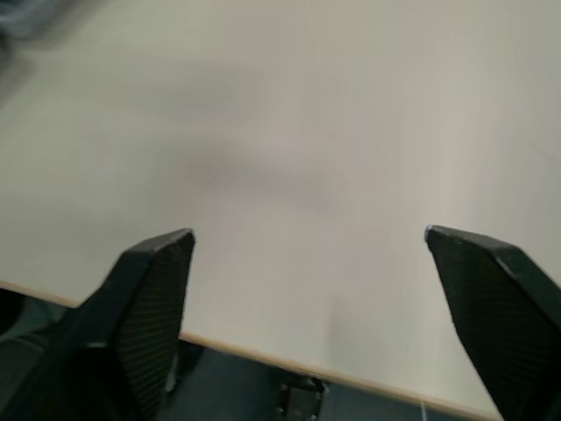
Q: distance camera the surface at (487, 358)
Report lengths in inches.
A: 3 inches.
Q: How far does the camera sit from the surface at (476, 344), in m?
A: 0.08 metres.
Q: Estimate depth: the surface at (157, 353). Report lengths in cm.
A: 7 centimetres.
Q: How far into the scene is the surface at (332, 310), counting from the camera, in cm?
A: 18 centimetres.
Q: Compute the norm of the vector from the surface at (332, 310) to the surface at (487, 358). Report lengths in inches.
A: 4 inches.
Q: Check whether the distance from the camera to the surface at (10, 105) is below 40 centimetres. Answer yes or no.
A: Yes.
